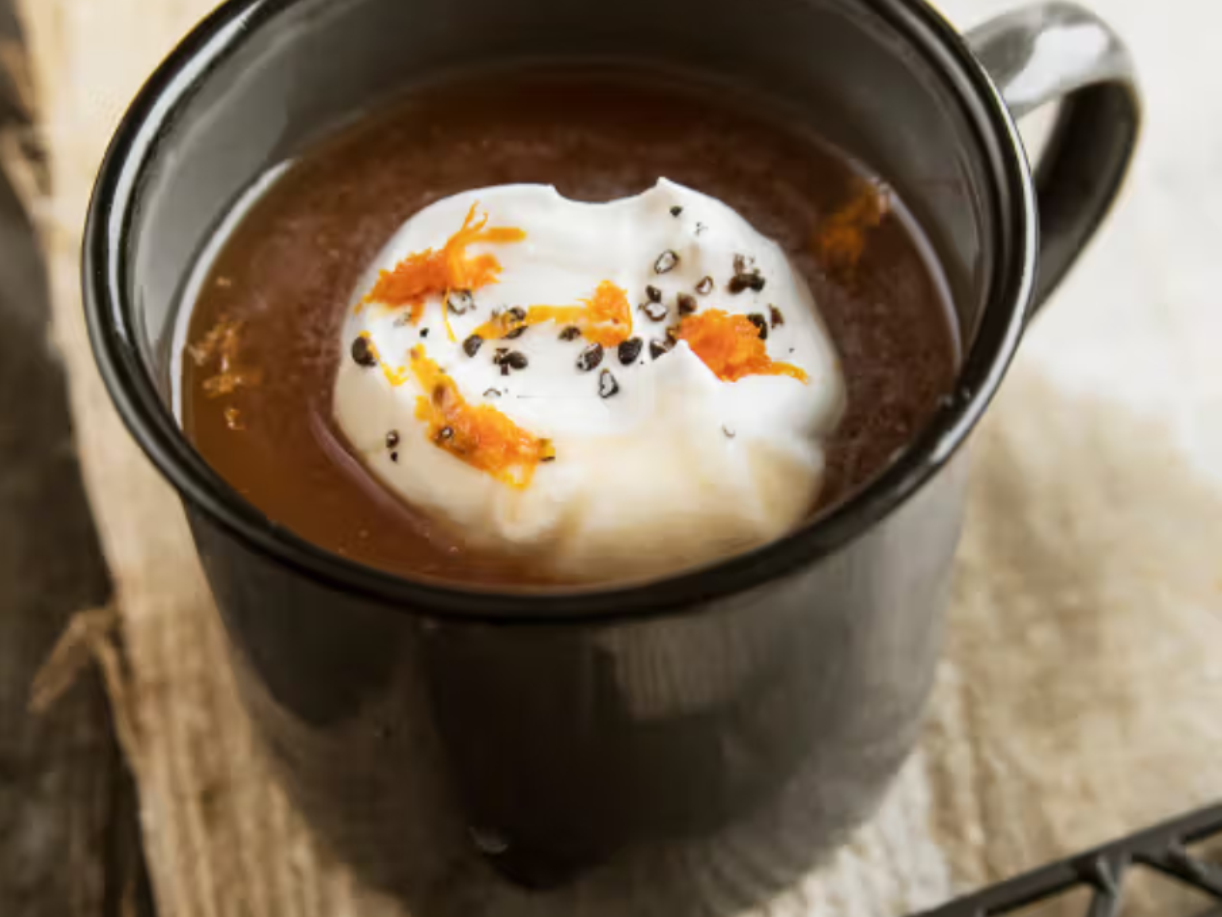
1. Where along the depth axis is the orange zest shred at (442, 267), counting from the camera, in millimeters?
The camera is 247 mm from the orange zest shred at (442, 267).
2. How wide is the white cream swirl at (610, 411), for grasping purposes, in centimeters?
roughly 4.2 cm
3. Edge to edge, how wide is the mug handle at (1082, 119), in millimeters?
Around 11 mm, I'd say.
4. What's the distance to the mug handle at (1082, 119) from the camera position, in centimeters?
Looks like 25.9 cm.
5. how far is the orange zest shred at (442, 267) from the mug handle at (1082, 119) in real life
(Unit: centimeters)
That's roughly 6.1 cm.
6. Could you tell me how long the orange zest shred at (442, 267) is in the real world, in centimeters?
That's around 1.6 cm.
